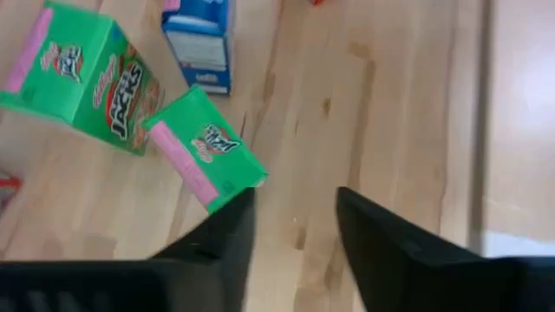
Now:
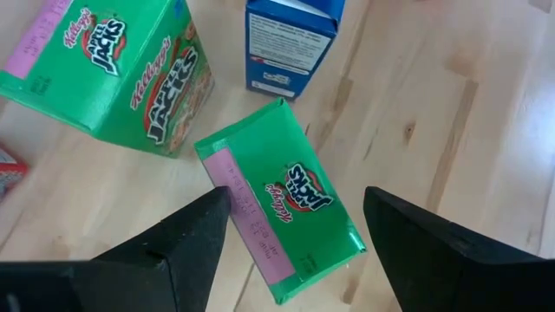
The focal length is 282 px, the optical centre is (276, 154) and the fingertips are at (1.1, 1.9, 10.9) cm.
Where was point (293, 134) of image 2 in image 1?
[206, 106]
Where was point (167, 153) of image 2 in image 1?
[133, 149]
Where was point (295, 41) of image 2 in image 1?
[204, 45]
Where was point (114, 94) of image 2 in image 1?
[79, 95]
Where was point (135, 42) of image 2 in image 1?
[90, 58]
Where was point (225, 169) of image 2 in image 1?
[163, 135]
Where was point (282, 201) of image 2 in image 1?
[204, 149]
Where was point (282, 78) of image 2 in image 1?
[211, 76]
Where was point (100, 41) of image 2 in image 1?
[65, 60]
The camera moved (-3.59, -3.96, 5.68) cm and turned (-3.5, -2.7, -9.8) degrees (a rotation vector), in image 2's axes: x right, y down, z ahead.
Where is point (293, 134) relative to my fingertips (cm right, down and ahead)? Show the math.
Match in image 1: (206, 106)
Lens distortion: small
Corrected for the turn = (206, 106) rotated by (3.5, 2.7, 9.8) degrees = (230, 79)
Parallax in x = 230 - 293 = -63 px
Pixels from centre = 230 - 276 = -46 px
Depth = (focal length × move right - pixels from centre × move ahead) / parallax = (282 × (-3.59) - (-46) × 5.68) / (-63) = (-1012.38 - (-261.28)) / (-63) = -751.1 / (-63) = 11.9 cm
Right of the camera = (x - centre x) × depth / focal length = (293 - 276) × 11.9 / 282 = 0.7 cm
Down from the camera = (y - centre y) × depth / focal length = (134 - 154) × 11.9 / 282 = -0.8 cm
Offset = (right, down, depth) - fingertips = (0.7, -0.8, 11.9) - (1.1, 1.9, 10.9) = (-0.4, -2.7, 1.0) cm
Between the fingers? no
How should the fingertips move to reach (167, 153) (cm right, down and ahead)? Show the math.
Match in image 1: (133, 149)
Lens distortion: small
Corrected for the turn = (133, 149) rotated by (3.5, 2.7, 9.8) degrees = (153, 109)
Parallax in y = 109 - 153 = -44 px
Pixels from centre = 109 - 154 = -45 px
Depth = (focal length × move down - pixels from centre × move ahead) / parallax = (282 × (-3.96) - (-45) × 5.68) / (-44) = (-1116.72 - (-255.6)) / (-44) = -861.12 / (-44) = 19.6 cm
Right of the camera = (x - centre x) × depth / focal length = (167 - 276) × 19.6 / 282 = -7.6 cm
Down from the camera = (y - centre y) × depth / focal length = (153 - 154) × 19.6 / 282 = -0.1 cm
Offset = (right, down, depth) - fingertips = (-7.6, -0.1, 19.6) - (1.1, 1.9, 10.9) = (-8.7, -2.0, 8.7) cm
Between the fingers? no
